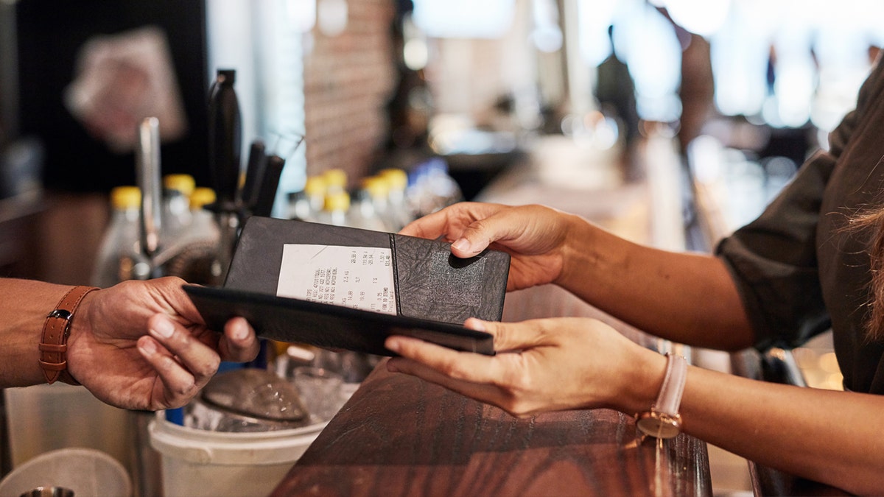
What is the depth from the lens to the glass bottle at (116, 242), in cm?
154.2
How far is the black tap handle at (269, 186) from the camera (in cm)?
119.0
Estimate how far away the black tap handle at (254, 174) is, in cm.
124.7
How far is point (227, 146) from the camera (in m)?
1.231
